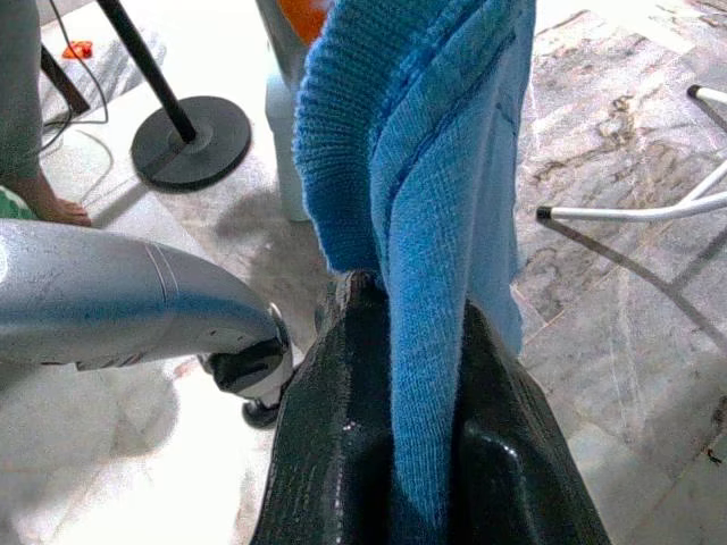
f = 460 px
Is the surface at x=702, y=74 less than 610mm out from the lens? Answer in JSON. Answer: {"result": false}
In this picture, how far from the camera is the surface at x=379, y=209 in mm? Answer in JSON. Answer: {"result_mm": 64}
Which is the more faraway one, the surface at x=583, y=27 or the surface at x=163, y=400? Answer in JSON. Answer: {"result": "surface at x=583, y=27"}
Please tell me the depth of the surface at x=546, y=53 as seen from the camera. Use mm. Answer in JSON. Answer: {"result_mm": 1180}
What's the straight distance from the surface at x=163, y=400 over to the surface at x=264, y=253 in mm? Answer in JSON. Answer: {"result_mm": 336}
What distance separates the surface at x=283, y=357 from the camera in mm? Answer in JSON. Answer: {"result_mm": 514}
